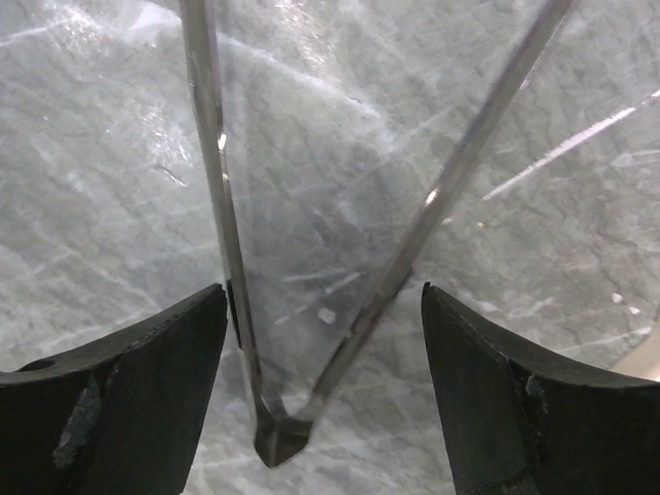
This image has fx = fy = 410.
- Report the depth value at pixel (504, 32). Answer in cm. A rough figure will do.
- 14 centimeters
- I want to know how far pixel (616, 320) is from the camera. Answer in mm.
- 171 millimeters
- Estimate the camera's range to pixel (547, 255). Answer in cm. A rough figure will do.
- 16 centimeters
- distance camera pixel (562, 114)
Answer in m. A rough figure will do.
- 0.15 meters
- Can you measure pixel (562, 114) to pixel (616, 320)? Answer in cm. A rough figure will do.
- 9 centimeters
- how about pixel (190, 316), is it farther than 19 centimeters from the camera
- no
